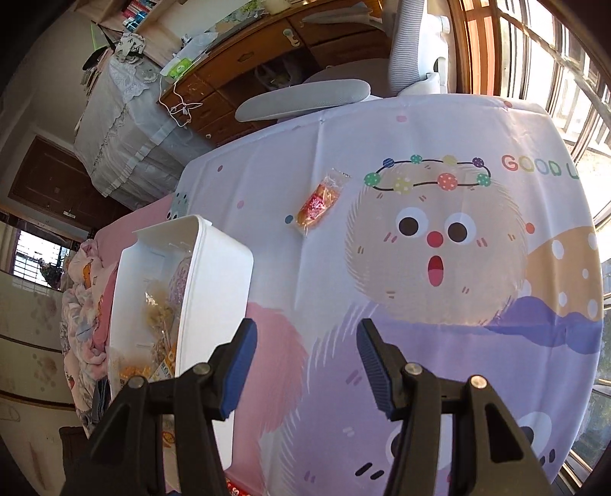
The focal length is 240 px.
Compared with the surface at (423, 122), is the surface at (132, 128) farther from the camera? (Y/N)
Y.

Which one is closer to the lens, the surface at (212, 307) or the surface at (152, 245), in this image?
The surface at (212, 307).

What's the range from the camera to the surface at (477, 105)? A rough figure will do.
7 inches.

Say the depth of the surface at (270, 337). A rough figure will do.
9 inches.

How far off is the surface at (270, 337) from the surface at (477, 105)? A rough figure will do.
14 inches.

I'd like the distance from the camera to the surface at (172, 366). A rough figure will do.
8 inches.

